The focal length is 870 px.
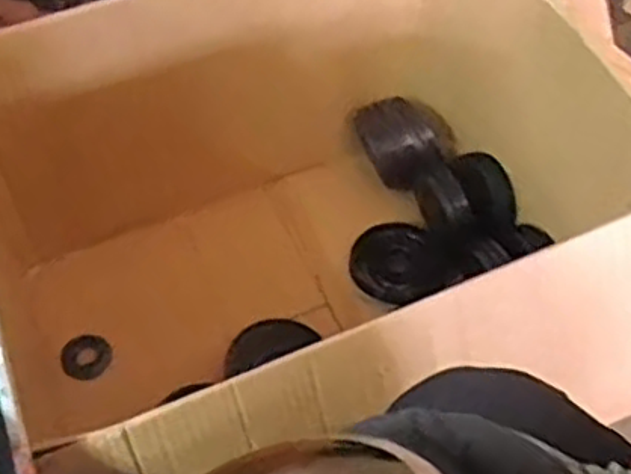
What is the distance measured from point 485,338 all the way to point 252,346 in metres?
0.36

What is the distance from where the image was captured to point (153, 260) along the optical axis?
1.17m

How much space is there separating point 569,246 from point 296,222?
1.643 feet

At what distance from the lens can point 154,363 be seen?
1066 millimetres

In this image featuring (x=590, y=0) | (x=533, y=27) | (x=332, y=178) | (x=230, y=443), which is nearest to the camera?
(x=230, y=443)

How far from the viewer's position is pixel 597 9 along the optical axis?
3.620ft

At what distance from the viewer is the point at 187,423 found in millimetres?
650

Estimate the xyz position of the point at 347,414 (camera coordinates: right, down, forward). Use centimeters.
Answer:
(2.6, 14.1, 69.6)

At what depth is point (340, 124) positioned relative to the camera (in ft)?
4.04

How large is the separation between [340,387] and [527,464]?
326mm

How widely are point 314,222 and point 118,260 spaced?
0.892 ft

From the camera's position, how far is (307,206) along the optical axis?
1.21m

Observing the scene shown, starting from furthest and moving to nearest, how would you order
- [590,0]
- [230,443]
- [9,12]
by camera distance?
[9,12] → [590,0] → [230,443]

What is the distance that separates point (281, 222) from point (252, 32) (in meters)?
0.26

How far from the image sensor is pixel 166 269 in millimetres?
1153

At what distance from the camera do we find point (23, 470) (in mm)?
582

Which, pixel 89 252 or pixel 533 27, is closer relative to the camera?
pixel 533 27

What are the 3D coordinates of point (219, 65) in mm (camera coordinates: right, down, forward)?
(-129, -231, 1164)

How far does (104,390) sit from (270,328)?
0.21 metres

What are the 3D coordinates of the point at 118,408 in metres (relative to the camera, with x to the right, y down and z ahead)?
(-0.231, 0.201, 1.016)

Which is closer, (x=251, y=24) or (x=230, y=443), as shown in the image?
(x=230, y=443)

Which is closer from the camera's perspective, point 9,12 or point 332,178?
point 332,178

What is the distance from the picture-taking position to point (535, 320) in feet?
2.51
